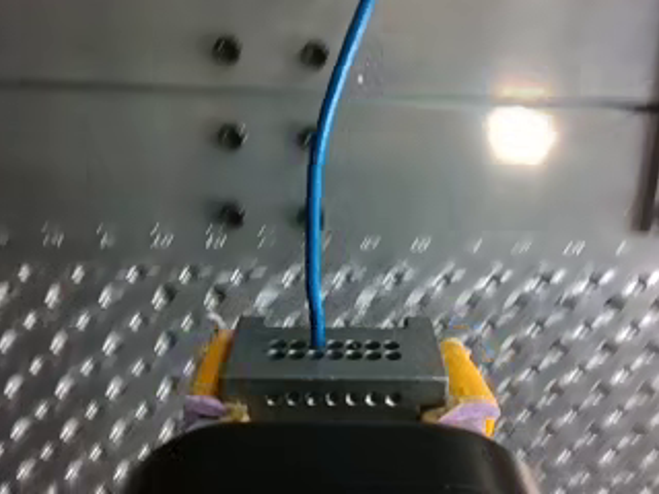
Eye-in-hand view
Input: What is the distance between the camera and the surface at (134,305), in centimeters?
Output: That's 24.1 centimeters.
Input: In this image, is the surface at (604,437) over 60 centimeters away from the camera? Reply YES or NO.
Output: NO
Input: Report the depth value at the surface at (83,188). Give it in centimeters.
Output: It's roughly 22.8 centimeters from the lens.
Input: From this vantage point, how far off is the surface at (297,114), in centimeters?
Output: The depth is 22.5 centimeters.
